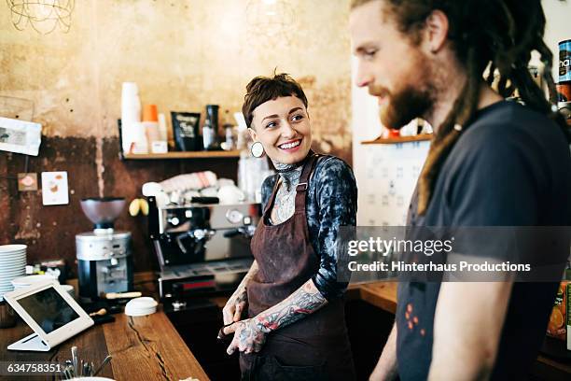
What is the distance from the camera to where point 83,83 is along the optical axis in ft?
9.46

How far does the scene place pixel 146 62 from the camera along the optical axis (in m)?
3.01

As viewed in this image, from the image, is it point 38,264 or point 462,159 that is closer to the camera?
point 462,159

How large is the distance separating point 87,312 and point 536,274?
2027mm

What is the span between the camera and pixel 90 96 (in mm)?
2902

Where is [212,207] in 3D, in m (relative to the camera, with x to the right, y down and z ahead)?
(-0.42, 0.10, 2.71)

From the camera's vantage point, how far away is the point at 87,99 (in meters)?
2.90

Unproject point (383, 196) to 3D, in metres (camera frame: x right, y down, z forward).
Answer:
(0.69, 0.04, 3.30)

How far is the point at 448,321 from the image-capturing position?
73 cm

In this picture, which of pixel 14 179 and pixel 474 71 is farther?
pixel 14 179

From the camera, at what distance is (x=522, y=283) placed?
0.76 metres

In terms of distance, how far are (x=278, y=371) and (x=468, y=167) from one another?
125 cm

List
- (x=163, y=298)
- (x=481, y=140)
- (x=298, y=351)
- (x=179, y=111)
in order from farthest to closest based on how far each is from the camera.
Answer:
(x=179, y=111) > (x=163, y=298) > (x=298, y=351) > (x=481, y=140)

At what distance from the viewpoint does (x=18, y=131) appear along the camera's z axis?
2738 millimetres

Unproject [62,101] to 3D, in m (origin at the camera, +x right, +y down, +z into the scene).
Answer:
(-1.34, -0.54, 2.84)

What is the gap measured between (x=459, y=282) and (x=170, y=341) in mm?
1455

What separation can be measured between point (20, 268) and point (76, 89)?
1141 mm

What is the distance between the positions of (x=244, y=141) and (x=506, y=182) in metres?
2.49

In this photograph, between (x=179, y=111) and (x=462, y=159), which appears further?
(x=179, y=111)

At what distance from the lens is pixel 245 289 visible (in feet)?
6.53

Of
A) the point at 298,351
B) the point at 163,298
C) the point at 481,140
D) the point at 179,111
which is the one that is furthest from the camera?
the point at 179,111

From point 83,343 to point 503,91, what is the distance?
1.74 meters

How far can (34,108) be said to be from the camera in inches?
109
